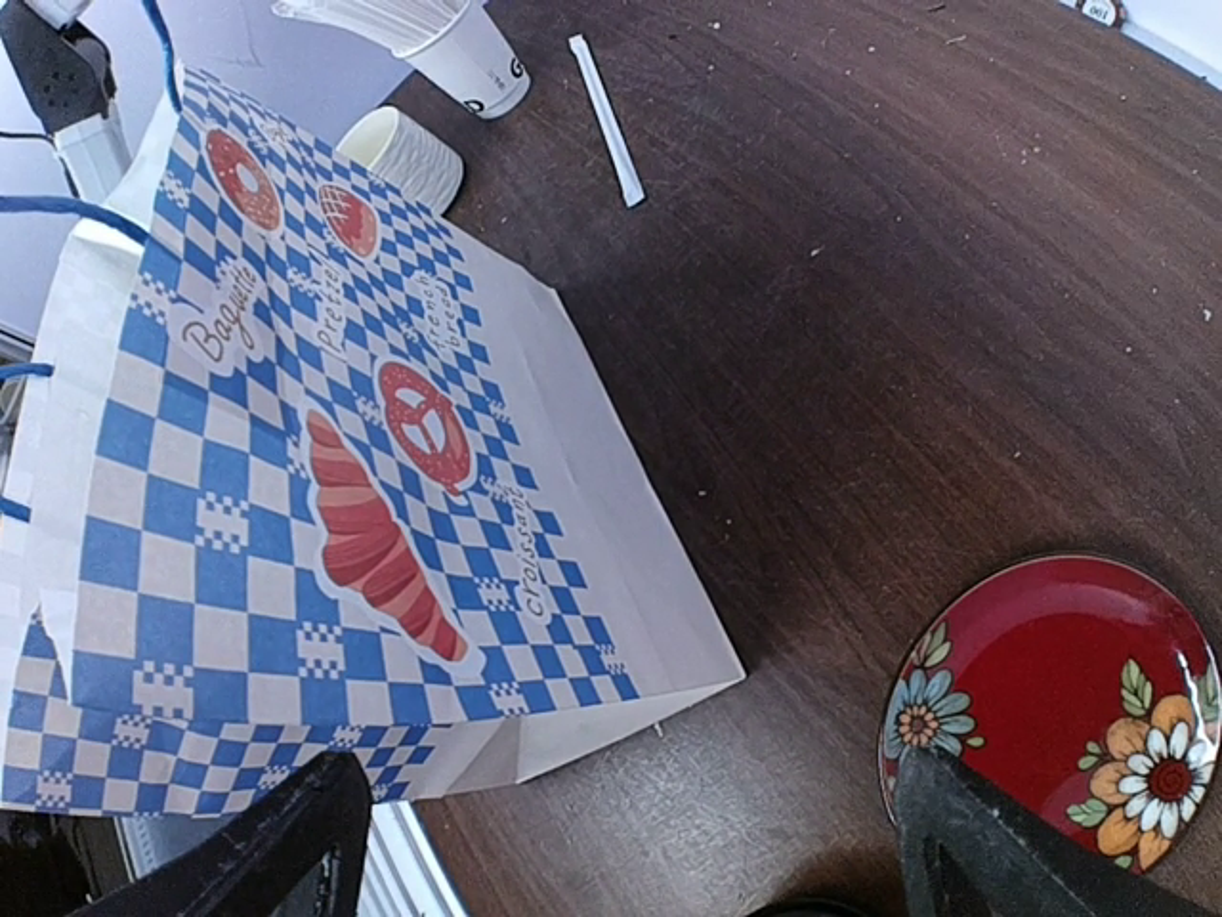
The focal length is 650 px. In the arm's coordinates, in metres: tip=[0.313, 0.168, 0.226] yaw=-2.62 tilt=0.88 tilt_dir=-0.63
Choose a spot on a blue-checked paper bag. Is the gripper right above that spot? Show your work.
Blue-checked paper bag: pixel (346, 514)
Going straight down, the gripper lands at: (836, 717)
Error right in the picture ≈ -0.078 m
Error up in the picture ≈ 0.059 m
Picture right, in the arm's axes = (cos(yaw), sin(yaw)) = (cos(-2.62), sin(-2.62)) = (-0.867, -0.498)
Picture up, in the arm's axes = (-sin(yaw), cos(yaw)) = (0.498, -0.867)
Move = error right × picture right + error up × picture up = -0.078 × (-0.867, -0.498) + 0.059 × (0.498, -0.867) = (0.097, -0.012) m
Target = tip + move = (0.313, 0.168) + (0.097, -0.012) = (0.410, 0.156) m
Length of the move = √(0.097² + (-0.012)²) = 0.098 m
Lined up (within 0.02 m)? 0.098 ≥ 0.02, so no
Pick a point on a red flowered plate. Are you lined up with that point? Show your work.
Red flowered plate: pixel (1066, 677)
Going straight down, the gripper lands at: (836, 717)
Error right in the picture ≈ 0.108 m
Error up in the picture ≈ 0.005 m
Picture right, in the arm's axes = (cos(yaw), sin(yaw)) = (cos(-2.62), sin(-2.62)) = (-0.867, -0.498)
Picture up, in the arm's axes = (-sin(yaw), cos(yaw)) = (0.498, -0.867)
Move = error right × picture right + error up × picture up = 0.108 × (-0.867, -0.498) + 0.005 × (0.498, -0.867) = (-0.091, -0.058) m
Target = tip + move = (0.313, 0.168) + (-0.091, -0.058) = (0.222, 0.110) m
Length of the move = √((-0.091)² + (-0.058)²) = 0.108 m
Lined up (within 0.02 m)? 0.108 ≥ 0.02, so no
